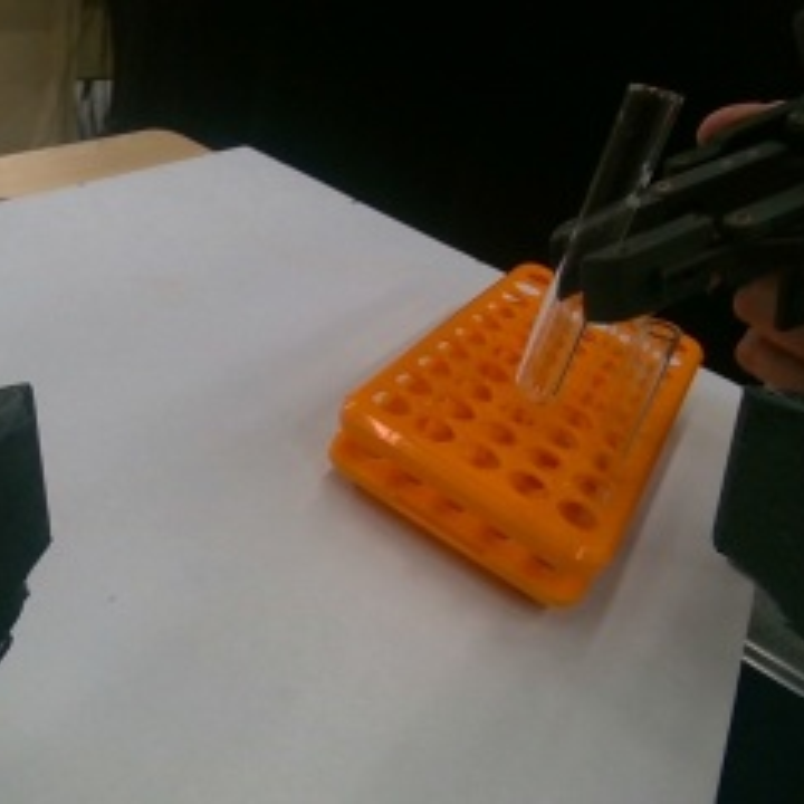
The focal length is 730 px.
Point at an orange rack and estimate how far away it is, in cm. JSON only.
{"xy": [514, 474], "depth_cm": 30.1}
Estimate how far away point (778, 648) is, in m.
0.319
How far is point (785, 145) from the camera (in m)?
0.237
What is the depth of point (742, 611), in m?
0.332
